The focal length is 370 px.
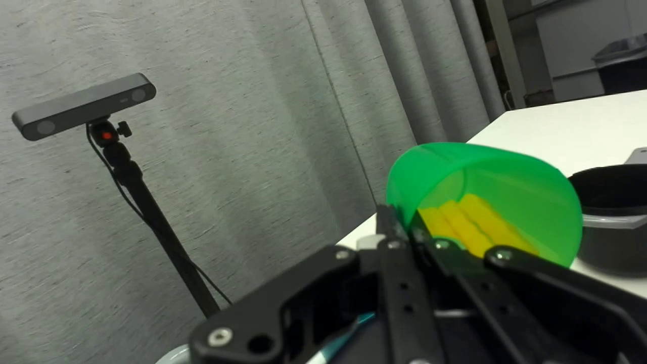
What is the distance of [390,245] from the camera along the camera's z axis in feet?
0.42

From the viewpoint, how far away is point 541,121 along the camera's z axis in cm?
89.4

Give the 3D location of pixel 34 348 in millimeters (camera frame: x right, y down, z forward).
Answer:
(-529, 301, 676)

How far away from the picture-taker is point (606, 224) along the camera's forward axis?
0.35m

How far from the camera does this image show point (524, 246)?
0.572 ft

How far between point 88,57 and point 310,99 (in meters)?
0.52

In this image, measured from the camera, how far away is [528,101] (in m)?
3.10

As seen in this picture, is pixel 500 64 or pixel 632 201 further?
pixel 500 64

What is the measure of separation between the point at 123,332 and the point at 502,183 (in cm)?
82.6

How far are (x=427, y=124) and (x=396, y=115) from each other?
0.630 feet

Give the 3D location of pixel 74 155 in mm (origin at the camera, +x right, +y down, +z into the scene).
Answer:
(-498, -53, 739)

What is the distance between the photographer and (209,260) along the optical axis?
0.84 m

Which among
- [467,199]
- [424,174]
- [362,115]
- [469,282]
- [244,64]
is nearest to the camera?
[469,282]

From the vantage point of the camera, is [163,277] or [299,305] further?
[163,277]

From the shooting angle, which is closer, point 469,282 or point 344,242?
point 469,282

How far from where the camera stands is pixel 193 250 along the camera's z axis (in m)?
0.82

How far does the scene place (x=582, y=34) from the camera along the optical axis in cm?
271.0

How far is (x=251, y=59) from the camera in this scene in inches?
36.70

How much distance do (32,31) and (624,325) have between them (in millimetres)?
948

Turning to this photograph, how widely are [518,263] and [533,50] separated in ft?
11.22

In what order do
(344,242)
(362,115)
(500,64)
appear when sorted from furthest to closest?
(500,64) > (362,115) > (344,242)

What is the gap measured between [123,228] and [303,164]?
447 millimetres

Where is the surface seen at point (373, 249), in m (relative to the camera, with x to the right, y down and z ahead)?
(0.017, 0.023, 0.129)
